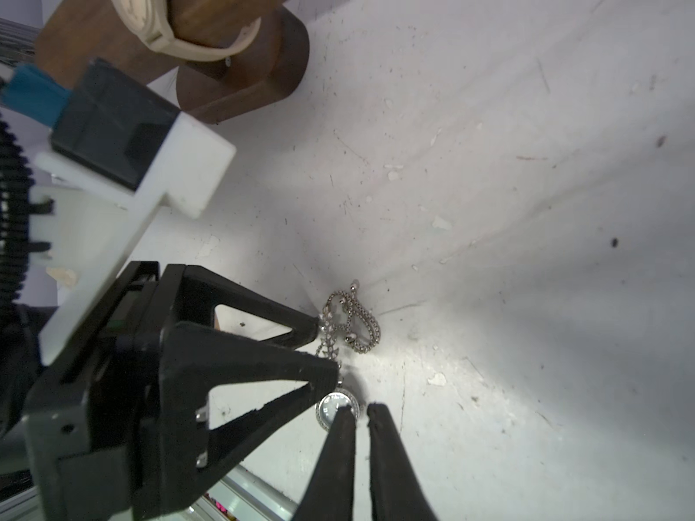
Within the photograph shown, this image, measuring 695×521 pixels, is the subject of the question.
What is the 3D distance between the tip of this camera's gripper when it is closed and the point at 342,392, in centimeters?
8.9

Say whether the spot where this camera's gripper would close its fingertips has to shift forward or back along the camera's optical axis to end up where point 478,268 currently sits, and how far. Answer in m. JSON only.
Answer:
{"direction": "forward", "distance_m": 0.038}

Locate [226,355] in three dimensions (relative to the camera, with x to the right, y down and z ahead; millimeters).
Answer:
(-47, 34, 115)

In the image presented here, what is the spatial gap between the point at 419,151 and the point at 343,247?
66 mm

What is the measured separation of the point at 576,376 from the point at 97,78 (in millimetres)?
195

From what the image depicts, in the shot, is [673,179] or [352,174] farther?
[352,174]

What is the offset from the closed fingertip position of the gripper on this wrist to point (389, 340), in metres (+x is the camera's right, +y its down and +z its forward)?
(0.019, -0.007, 0.066)

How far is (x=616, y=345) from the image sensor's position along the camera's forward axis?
4.21 inches

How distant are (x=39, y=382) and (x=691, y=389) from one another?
209 millimetres

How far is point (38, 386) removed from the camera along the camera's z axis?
8.9 centimetres

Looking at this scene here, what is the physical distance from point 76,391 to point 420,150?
0.157m

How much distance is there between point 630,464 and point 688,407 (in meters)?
0.028

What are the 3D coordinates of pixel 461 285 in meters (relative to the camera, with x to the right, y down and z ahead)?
(0.055, 0.011, 0.138)

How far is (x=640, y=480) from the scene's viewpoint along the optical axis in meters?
0.105

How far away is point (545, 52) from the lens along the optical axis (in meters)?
0.114

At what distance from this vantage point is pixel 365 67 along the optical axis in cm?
16.1

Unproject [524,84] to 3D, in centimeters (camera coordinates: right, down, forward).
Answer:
(7.4, -6.9, 11.9)

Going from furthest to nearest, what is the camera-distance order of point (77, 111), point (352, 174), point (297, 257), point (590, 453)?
1. point (297, 257)
2. point (352, 174)
3. point (590, 453)
4. point (77, 111)

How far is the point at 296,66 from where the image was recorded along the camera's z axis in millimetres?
182

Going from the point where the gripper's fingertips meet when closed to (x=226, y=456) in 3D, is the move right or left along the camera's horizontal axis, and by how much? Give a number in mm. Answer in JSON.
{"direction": "left", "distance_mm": 56}

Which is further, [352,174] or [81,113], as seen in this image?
[352,174]

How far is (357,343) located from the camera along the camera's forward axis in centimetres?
17.4

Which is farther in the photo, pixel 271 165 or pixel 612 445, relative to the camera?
pixel 271 165

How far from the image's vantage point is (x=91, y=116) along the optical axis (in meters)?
0.093

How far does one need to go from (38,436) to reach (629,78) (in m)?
0.215

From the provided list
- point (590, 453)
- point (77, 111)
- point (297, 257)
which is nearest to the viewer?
point (77, 111)

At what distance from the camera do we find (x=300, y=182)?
19.4cm
